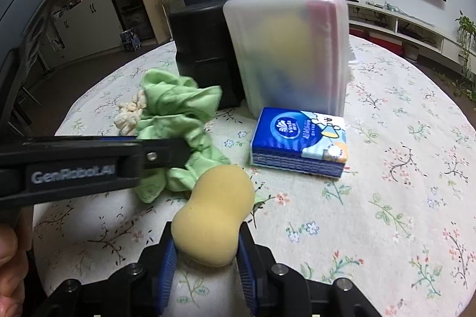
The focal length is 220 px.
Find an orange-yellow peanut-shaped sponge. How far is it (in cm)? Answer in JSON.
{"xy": [205, 227], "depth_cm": 10.3}
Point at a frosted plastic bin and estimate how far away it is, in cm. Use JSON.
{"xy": [289, 39], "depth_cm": 13.6}
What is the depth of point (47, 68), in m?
3.461
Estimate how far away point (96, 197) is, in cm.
19.3
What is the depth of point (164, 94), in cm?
14.0
